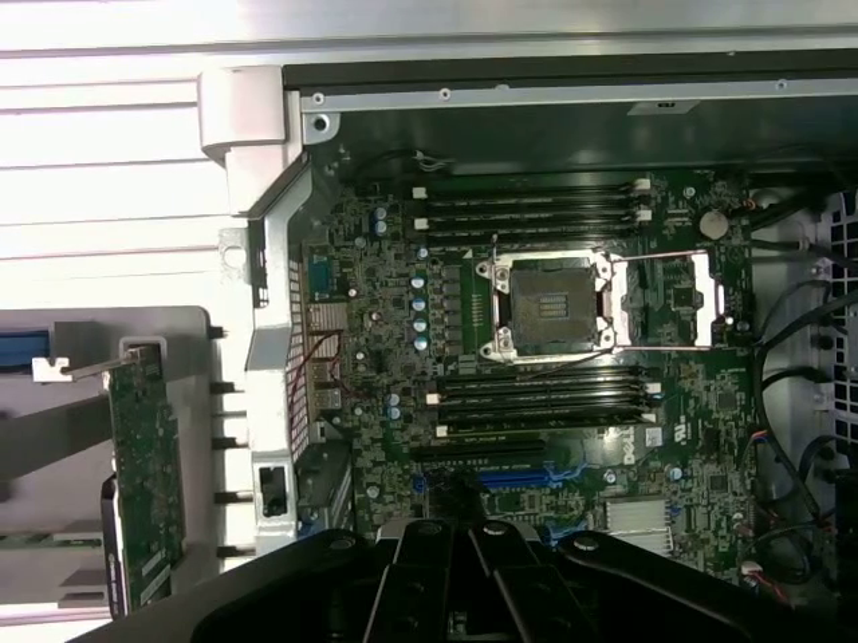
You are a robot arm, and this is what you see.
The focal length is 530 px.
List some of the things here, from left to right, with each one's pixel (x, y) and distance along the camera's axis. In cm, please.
1. green expansion card: [148, 505], 31.5 cm
2. black cable: [361, 169], 31.7 cm
3. green motherboard: [578, 346], 36.0 cm
4. silver heatsink: [644, 524], 36.4 cm
5. black cable: [776, 213], 37.5 cm
6. black cable: [786, 575], 36.8 cm
7. black cable: [813, 374], 38.2 cm
8. black cable: [815, 249], 37.8 cm
9. black cable: [841, 184], 36.0 cm

